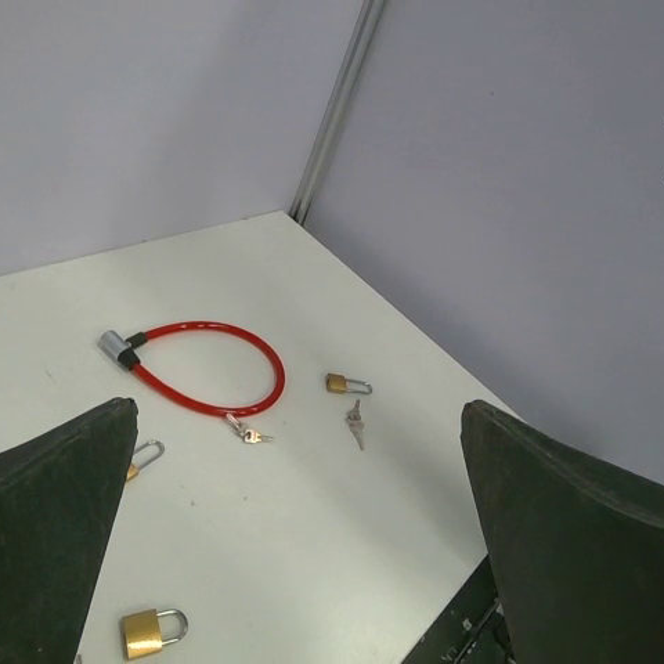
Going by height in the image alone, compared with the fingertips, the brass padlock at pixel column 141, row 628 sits lower.
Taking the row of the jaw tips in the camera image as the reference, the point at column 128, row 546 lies below it.
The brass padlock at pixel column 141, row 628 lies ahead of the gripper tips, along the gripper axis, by 3 centimeters.
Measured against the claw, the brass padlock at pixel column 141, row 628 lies left.
